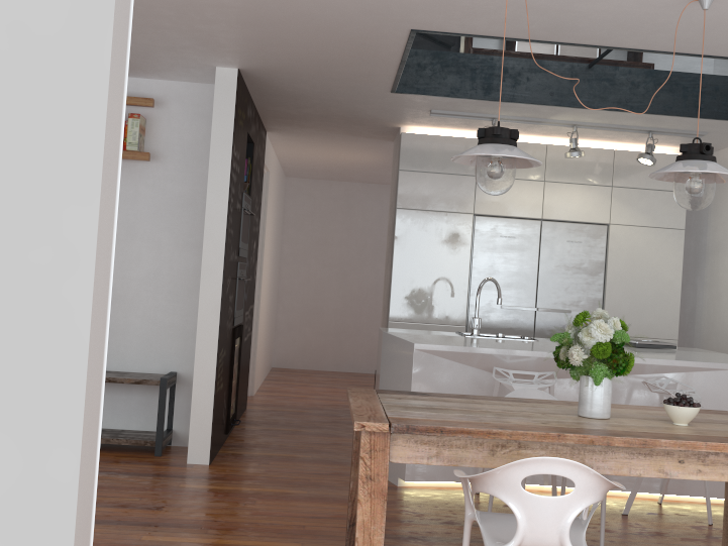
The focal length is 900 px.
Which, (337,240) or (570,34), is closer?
(570,34)

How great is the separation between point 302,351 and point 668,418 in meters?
8.33

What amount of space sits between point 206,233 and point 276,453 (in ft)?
5.28

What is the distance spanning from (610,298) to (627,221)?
648 mm

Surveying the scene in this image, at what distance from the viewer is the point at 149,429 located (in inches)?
243

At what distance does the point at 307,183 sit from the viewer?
11.8 metres

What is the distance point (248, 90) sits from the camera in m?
6.34

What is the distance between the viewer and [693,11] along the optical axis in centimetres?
389

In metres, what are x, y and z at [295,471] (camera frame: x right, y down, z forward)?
(-0.43, 1.24, 5.62)

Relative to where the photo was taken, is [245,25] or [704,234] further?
[704,234]

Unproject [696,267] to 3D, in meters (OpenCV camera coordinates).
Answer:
(2.87, -0.04, 7.67)

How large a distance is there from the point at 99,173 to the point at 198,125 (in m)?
5.10

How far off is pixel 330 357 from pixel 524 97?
21.0 ft

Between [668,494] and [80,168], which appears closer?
[80,168]

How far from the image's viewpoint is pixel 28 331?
1.24 m

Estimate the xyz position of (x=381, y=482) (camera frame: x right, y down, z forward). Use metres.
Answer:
(0.06, 0.74, 3.15)

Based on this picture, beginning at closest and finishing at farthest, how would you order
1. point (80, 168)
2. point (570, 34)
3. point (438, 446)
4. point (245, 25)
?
1. point (80, 168)
2. point (438, 446)
3. point (570, 34)
4. point (245, 25)

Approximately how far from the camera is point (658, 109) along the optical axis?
19.9 feet

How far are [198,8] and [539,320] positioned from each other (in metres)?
4.01

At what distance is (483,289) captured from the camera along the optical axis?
286 inches

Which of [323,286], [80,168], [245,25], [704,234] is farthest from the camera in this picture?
[323,286]

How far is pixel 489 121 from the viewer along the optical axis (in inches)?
269

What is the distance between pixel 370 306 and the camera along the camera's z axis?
38.8ft
